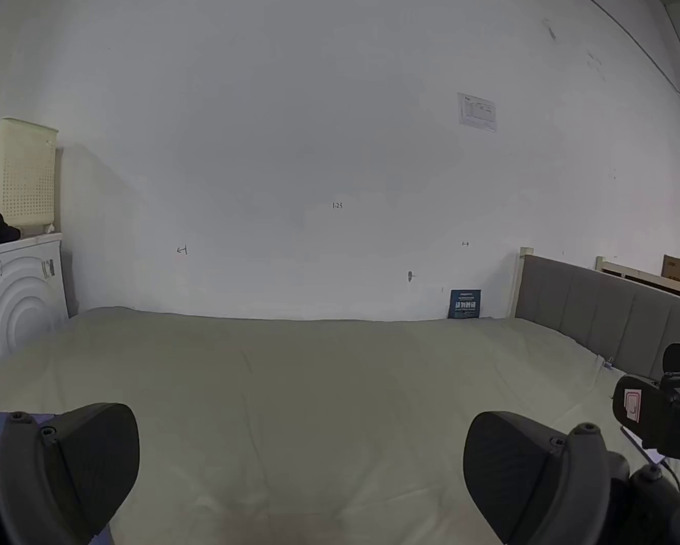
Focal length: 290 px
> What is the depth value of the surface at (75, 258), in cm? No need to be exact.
100
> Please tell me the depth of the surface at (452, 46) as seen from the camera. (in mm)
1100
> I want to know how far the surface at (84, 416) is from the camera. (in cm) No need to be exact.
5
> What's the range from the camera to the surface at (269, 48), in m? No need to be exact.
0.99
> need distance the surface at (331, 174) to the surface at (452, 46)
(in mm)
941
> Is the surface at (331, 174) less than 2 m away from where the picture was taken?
Yes
